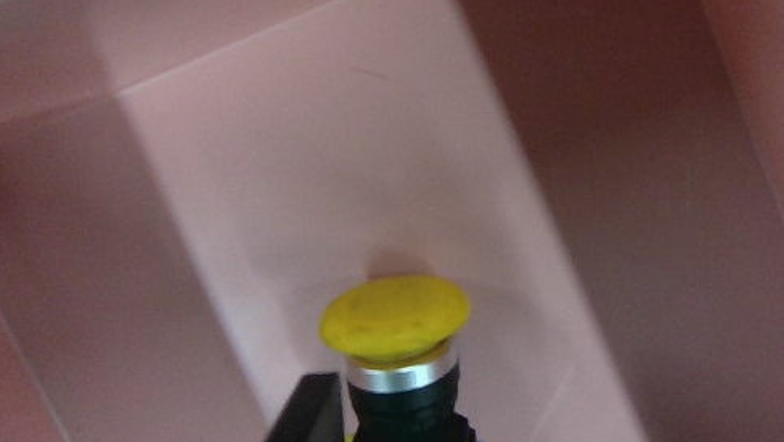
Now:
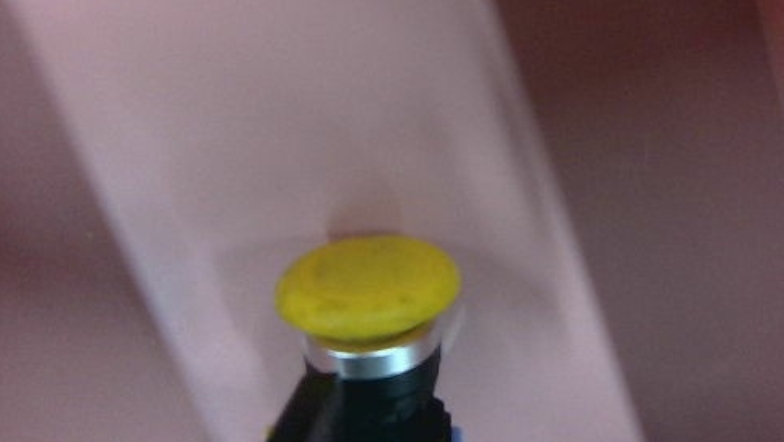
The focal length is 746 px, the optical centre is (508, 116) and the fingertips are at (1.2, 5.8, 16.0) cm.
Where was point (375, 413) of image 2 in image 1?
[401, 423]
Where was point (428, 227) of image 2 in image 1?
[451, 268]
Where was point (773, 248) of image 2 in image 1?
[761, 267]
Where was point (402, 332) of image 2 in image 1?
[420, 352]
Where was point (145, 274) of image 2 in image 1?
[225, 310]
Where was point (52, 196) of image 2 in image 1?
[153, 249]
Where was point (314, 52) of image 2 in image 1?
[349, 126]
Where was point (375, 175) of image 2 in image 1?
[404, 226]
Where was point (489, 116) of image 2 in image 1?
[495, 170]
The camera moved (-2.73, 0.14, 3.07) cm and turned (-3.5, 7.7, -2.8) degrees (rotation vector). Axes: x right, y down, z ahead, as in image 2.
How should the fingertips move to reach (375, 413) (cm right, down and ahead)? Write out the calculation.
Match in image 1: (401, 423)
Lens distortion: small
With the camera's turn undone = (401, 423) rotated by (3.5, -7.7, 2.8) degrees = (286, 371)
Shift in x = 286 - 375 = -89 px
Pixels from centre = 286 - 508 = -222 px
Depth = (focal length · move right - pixels from centre · move ahead) / shift = (746 · (-2.73) - (-222) · 3.07) / (-89) = (-2036.58 - (-681.54)) / (-89) = -1355.04 / (-89) = 15.2 cm
Right of the camera = (x - centre x) · depth / focal length = (375 - 508) · 15.2 / 746 = -2.7 cm
Down from the camera = (y - centre y) · depth / focal length = (413 - 116) · 15.2 / 746 = 6.1 cm
From the fingertips = (right, down, depth) - fingertips = (-2.7, 6.1, 15.2) - (1.2, 5.8, 16.0) = (-3.9, 0.3, -0.8) cm
If I closed now, would that point be between the fingertips? maybe
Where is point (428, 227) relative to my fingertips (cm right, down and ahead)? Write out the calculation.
Match in image 1: (451, 268)
Lens distortion: small
With the camera's turn undone = (451, 268) rotated by (3.5, -7.7, 2.8) degrees = (343, 218)
Shift in x = 343 - 428 = -85 px
Pixels from centre = 343 - 508 = -165 px
Depth = (focal length · move right - pixels from centre · move ahead) / shift = (746 · (-2.73) - (-165) · 3.07) / (-85) = (-2036.58 - (-506.55)) / (-85) = -1530.03 / (-85) = 18.0 cm
Right of the camera = (x - centre x) · depth / focal length = (428 - 508) · 18.0 / 746 = -1.9 cm
Down from the camera = (y - centre y) · depth / focal length = (227 - 116) · 18.0 / 746 = 2.7 cm
From the fingertips = (right, down, depth) - fingertips = (-1.9, 2.7, 18.0) - (1.2, 5.8, 16.0) = (-3.1, -3.1, 2.0) cm
If I closed now, would that point be between the fingertips? no
